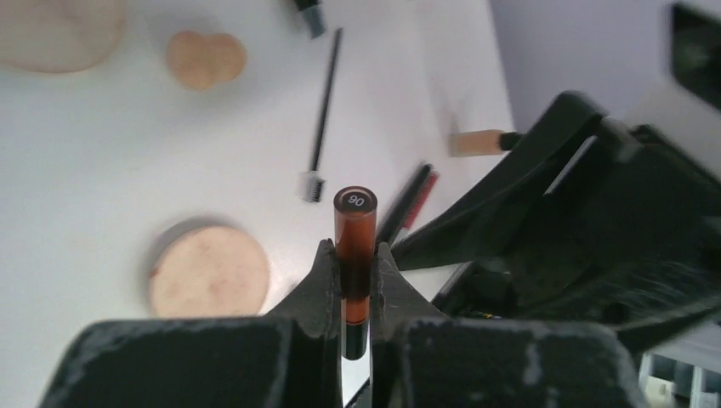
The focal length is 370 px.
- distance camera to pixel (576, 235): 17 cm
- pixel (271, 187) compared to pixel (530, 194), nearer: pixel (530, 194)
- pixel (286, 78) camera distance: 32 cm
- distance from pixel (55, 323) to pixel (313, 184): 21 cm
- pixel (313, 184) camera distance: 35 cm
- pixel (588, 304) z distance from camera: 14 cm
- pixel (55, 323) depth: 22 cm
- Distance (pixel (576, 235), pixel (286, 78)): 26 cm
